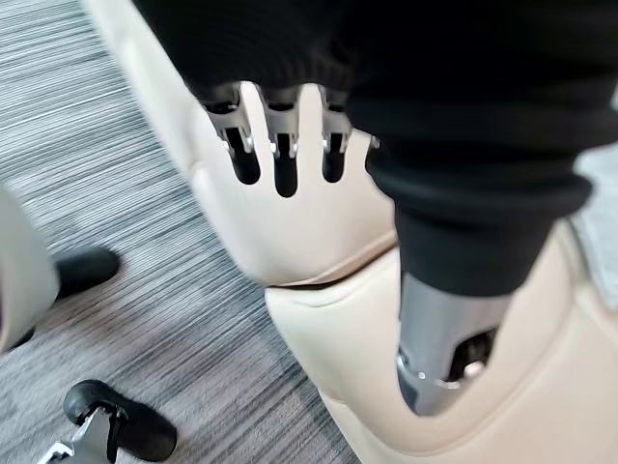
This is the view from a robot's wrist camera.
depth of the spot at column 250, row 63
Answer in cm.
6.3 cm

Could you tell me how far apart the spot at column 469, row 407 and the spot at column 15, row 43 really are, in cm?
98.4 cm

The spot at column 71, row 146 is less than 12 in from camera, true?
No

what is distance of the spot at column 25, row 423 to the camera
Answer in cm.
45.2 cm

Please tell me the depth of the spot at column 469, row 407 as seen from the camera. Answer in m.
0.285 m

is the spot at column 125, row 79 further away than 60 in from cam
No

